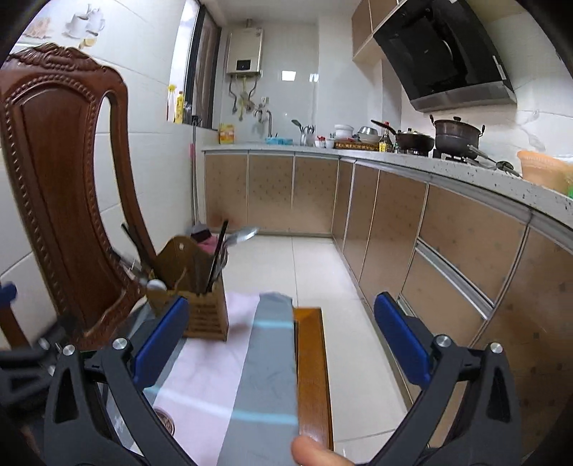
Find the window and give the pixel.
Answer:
(201, 68)

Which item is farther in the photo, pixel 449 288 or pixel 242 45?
pixel 242 45

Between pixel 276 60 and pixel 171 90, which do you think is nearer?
pixel 171 90

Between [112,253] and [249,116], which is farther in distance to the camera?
[249,116]

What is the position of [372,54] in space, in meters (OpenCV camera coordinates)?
(0.776, -1.570, 1.345)

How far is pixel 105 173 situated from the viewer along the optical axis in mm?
626

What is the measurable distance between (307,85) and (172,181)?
1741 mm

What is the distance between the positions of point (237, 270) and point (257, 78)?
6.484ft

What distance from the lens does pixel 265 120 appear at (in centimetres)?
212.3

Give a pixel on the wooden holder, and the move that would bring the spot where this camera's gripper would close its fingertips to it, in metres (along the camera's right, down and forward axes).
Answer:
(195, 287), offset (-0.174, 0.069, 0.270)

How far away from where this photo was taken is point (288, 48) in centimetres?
179.4

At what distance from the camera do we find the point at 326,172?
1.814 metres

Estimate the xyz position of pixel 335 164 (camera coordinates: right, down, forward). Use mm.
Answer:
(437, -585, 1783)

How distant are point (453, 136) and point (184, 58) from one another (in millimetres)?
1942

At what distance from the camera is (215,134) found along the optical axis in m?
2.061

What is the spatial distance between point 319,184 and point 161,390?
1.809 m

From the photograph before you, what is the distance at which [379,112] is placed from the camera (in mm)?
1647

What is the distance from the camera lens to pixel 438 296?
53.3 cm

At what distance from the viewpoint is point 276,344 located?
1.259 ft

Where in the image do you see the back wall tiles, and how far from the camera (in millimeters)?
(289, 75), 1931 millimeters
